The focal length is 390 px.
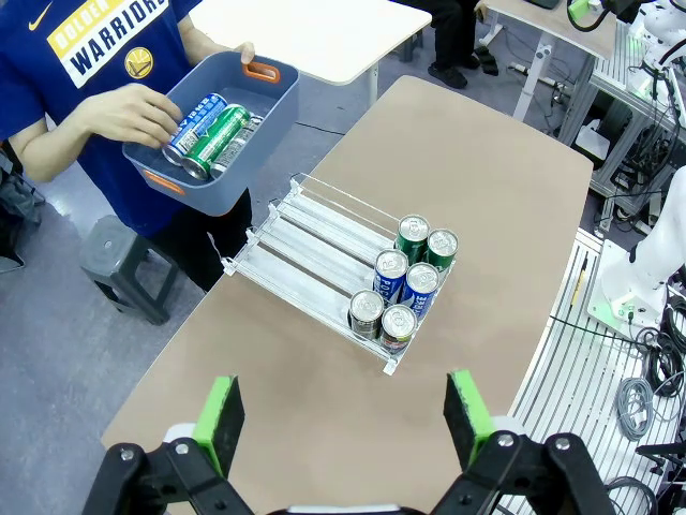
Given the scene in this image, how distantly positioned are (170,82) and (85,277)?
156.2cm

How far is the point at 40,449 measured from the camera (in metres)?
1.28

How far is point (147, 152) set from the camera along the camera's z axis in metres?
0.56

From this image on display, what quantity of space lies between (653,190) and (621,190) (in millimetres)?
197

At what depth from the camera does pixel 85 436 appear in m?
1.35

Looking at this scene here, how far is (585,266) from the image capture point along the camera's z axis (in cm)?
88.6

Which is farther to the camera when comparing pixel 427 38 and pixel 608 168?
pixel 427 38

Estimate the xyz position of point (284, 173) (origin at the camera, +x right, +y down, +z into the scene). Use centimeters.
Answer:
(-32.9, -47.6, 205.0)

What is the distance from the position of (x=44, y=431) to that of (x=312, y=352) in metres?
1.69

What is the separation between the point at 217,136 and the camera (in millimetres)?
555

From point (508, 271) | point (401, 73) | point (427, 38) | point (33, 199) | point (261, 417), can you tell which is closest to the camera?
point (261, 417)

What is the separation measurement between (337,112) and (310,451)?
2080 millimetres

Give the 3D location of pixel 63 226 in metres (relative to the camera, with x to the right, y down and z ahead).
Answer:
(-1.692, -0.203, 1.884)

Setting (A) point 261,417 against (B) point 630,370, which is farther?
(B) point 630,370

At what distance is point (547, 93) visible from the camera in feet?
7.74

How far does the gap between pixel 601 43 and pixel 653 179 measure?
2.681 feet

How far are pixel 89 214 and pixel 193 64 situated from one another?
1.71 metres

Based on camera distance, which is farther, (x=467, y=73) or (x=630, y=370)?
(x=467, y=73)

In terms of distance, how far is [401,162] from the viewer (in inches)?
33.94

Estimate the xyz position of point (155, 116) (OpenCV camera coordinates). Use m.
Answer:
(-0.279, -0.213, 0.497)

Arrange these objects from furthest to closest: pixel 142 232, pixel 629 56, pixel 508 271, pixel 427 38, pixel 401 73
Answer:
pixel 427 38
pixel 401 73
pixel 629 56
pixel 142 232
pixel 508 271

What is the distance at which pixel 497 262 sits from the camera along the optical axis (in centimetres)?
74.0

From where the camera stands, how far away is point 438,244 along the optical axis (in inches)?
23.64
